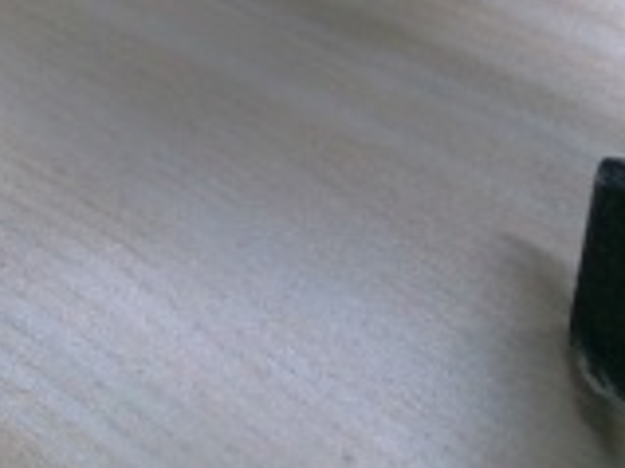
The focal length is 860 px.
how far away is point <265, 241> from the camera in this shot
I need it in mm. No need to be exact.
110
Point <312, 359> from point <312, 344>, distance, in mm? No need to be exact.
2
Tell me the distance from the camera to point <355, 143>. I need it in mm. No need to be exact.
118
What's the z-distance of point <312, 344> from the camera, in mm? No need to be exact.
105
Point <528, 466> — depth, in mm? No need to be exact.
104
